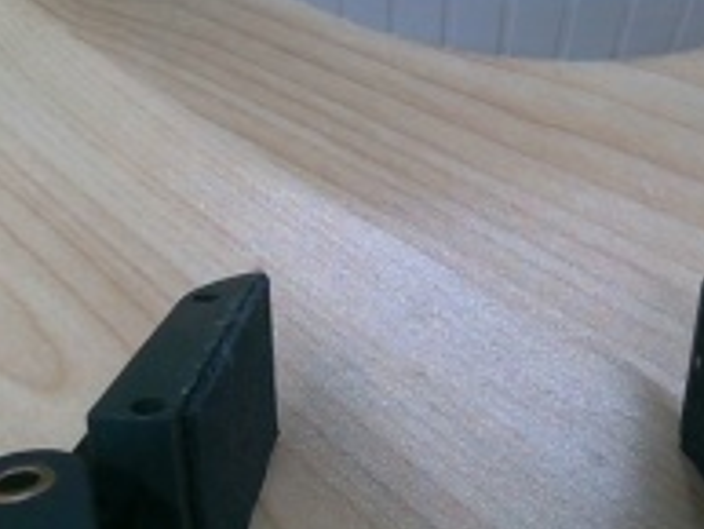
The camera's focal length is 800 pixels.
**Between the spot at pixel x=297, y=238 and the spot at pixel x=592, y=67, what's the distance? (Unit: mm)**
approx. 61 millimetres

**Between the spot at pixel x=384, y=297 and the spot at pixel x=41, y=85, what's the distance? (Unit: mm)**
approx. 74 millimetres

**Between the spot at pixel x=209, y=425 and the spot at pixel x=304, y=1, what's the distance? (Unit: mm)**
approx. 104 millimetres

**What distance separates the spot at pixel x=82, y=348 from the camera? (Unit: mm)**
approx. 116 millimetres

